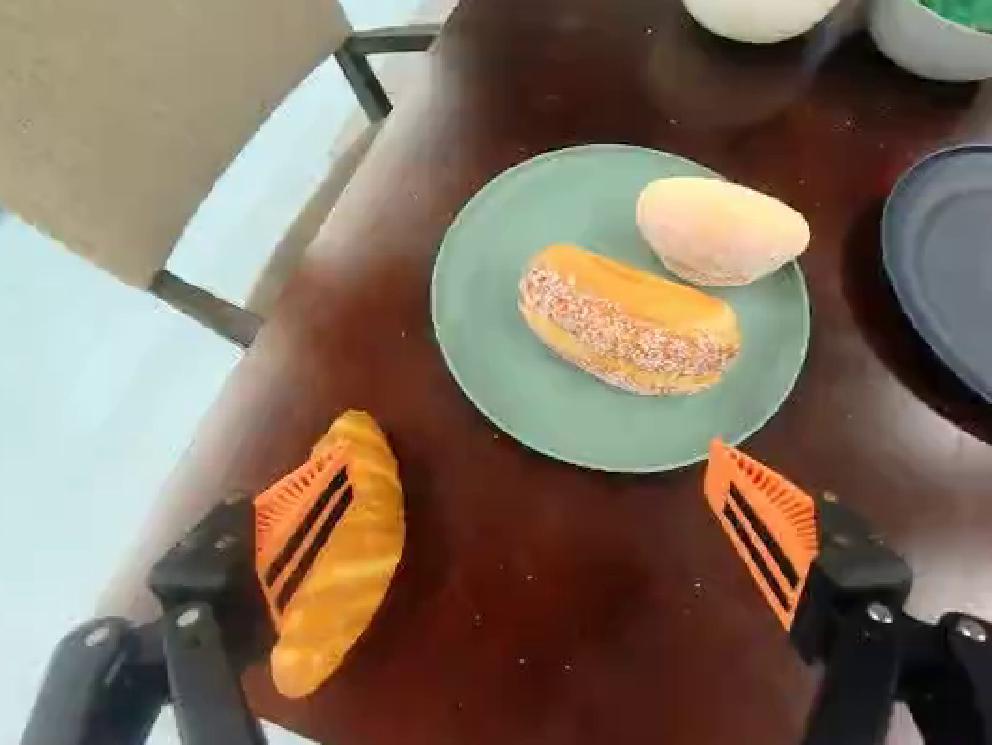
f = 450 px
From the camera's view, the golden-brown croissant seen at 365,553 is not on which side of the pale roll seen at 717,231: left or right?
right
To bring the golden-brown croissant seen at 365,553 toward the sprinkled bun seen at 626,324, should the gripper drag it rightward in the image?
yes
